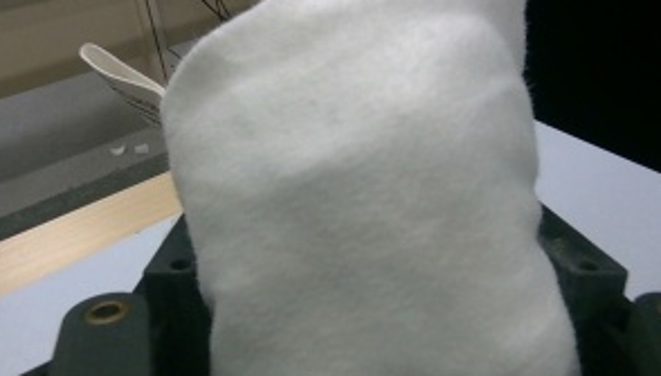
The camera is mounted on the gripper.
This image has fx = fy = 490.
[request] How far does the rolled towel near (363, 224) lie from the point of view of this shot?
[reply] About 5.9cm from the camera.
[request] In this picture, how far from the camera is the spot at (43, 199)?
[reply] About 162.3cm.
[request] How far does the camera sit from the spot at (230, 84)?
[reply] The depth is 6.3cm.
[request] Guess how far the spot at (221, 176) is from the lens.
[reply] Approximately 6.3cm.
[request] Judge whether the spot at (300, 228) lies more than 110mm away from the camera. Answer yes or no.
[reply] no
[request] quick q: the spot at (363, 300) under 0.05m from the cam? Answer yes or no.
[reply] no
